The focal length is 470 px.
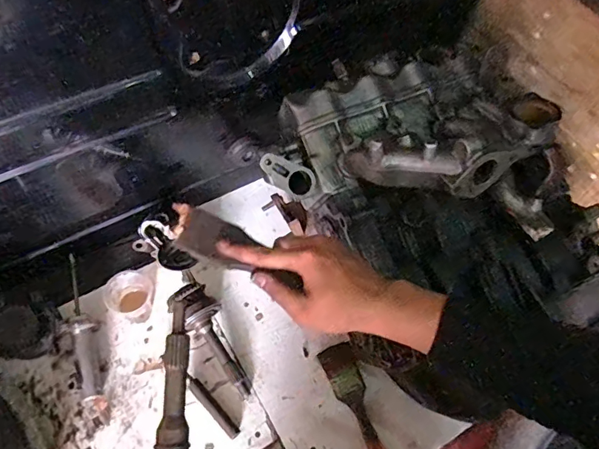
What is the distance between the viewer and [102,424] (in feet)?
2.278

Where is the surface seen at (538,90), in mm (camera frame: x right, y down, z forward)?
(401, -224, 795)

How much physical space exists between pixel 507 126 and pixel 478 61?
0.142 meters

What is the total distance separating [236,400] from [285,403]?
0.074m

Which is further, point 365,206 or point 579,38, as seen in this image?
point 579,38

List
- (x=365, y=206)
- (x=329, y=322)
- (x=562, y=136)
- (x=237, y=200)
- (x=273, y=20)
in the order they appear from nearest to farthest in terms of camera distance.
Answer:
(x=329, y=322), (x=365, y=206), (x=273, y=20), (x=562, y=136), (x=237, y=200)

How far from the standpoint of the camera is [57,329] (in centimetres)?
74.4

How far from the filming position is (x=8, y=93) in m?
0.617

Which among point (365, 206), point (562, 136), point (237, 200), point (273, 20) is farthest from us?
point (237, 200)

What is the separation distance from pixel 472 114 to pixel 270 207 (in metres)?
0.402

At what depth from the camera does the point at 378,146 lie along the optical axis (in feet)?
1.806

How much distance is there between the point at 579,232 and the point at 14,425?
831mm

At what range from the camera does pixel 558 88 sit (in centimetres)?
76.6

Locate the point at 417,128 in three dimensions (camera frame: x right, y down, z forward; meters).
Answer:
(0.161, -0.130, 0.646)

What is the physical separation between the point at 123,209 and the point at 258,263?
1.627 ft

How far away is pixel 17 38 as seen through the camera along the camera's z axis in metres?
0.601

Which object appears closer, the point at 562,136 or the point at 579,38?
the point at 579,38

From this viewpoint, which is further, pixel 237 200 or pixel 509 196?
pixel 237 200

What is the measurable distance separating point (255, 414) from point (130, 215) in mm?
406

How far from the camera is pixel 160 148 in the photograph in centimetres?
82.9

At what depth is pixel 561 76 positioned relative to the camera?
0.746m

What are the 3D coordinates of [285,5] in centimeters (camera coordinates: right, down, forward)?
(-2.0, -30.2, 65.5)

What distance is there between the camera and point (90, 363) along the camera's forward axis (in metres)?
0.724
